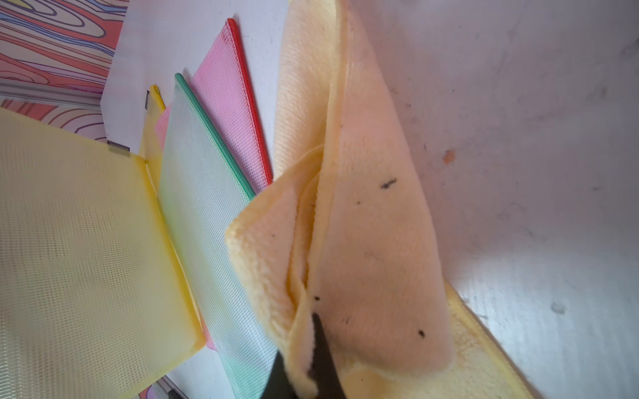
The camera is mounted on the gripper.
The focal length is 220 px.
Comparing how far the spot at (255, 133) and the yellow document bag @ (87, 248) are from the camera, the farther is the yellow document bag @ (87, 248).
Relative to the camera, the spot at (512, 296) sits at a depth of 11.1 cm.
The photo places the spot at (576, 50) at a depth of 8.9 cm.
